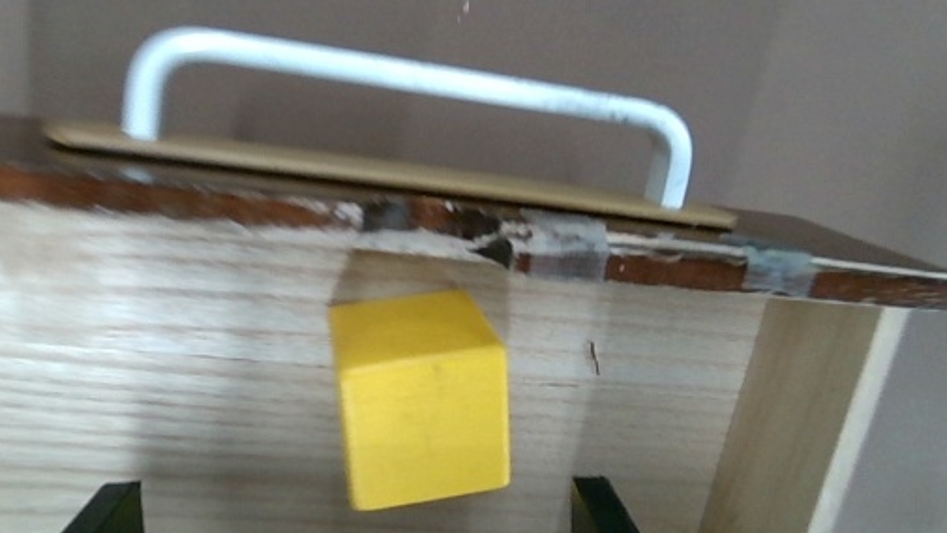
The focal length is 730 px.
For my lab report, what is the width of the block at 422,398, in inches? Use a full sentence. For the block at 422,398, the width is 1.8in.
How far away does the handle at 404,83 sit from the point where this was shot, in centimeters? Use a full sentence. The z-distance from the camera to the handle at 404,83 is 19.7cm.
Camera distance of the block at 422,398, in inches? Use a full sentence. The block at 422,398 has a depth from the camera of 7.8in.
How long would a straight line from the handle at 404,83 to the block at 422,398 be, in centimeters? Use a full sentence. distance from the handle at 404,83 to the block at 422,398 is roughly 8.6cm
